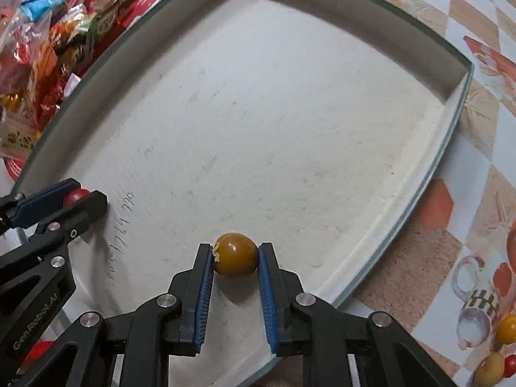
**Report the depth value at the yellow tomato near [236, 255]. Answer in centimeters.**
~11.1 cm.

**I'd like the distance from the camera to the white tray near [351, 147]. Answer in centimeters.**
~13.2 cm.

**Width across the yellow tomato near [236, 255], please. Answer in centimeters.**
~2.1 cm.

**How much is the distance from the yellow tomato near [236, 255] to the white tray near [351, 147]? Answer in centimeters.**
~8.6 cm.

